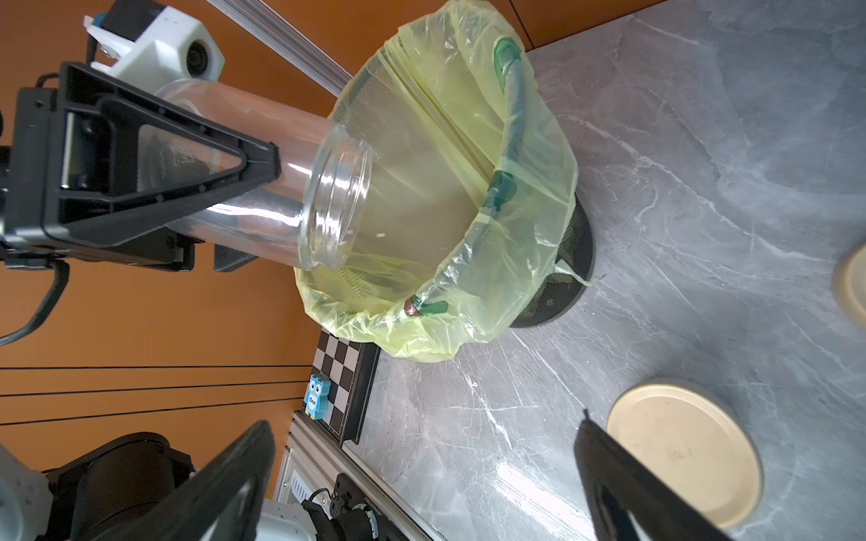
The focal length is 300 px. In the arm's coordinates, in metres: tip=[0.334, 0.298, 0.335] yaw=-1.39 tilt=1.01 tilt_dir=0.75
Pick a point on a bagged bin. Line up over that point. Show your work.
Bagged bin: pixel (515, 136)
Where the gripper would land: (623, 395)
Offset right in the picture ~ 0.019 m, ignoring height (the point only appears left of the landing spot because of the viewpoint)
Offset up in the picture ~ 0.130 m
Picture right, in the arm's axes = (cos(yaw), sin(yaw)) = (cos(-1.39), sin(-1.39)) = (0.180, -0.984)
Picture up, in the arm's axes = (-sin(yaw), cos(yaw)) = (0.984, 0.180)
Move = offset right * picture right + offset up * picture up = 0.019 * (0.180, -0.984) + 0.130 * (0.984, 0.180) = (0.131, 0.005) m
Goal = tip + move = (0.334, 0.298) + (0.131, 0.005) = (0.465, 0.303) m
Length of the move = sqrt(0.131**2 + 0.005**2) = 0.131 m
Lined up before moving (within 0.02 m)? 0.131 >= 0.02, so no
